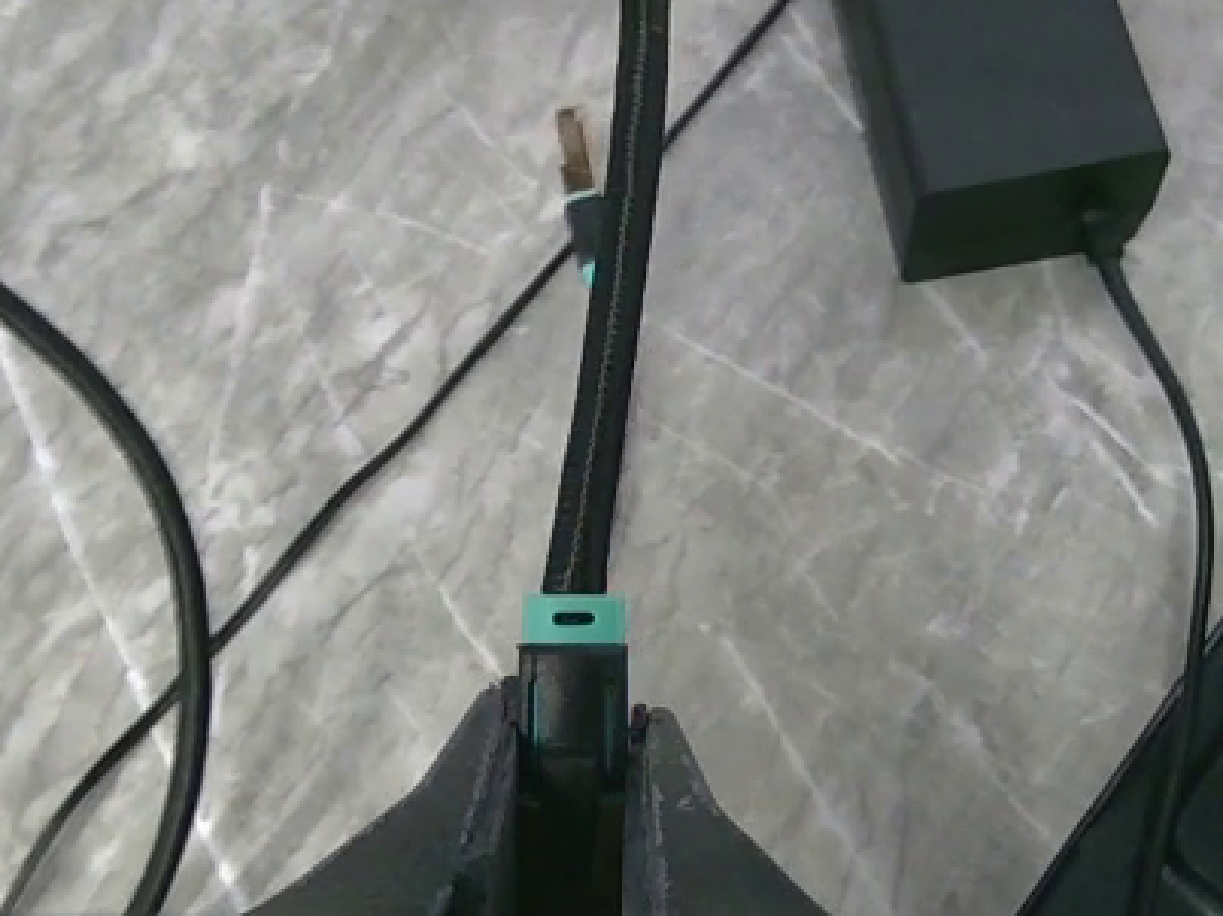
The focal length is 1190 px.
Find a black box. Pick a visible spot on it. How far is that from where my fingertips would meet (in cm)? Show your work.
Where the fingertips would meet: pixel (591, 728), depth ≈ 14.9 cm
Black box: pixel (1012, 110), depth ≈ 26.6 cm
Forward = object depth - fingertip depth = 26.6 - 14.9 = 11.7 cm
Right of the fingertips ≈ 9.0 cm
Down from the fingertips ≈ -12.5 cm
Distance = √(forward² + right² + down²) = √(11.7² + 9.0² + (-12.5)²) = 19.3 cm
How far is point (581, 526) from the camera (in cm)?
13.8
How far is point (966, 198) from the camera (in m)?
0.266
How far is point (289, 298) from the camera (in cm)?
31.4
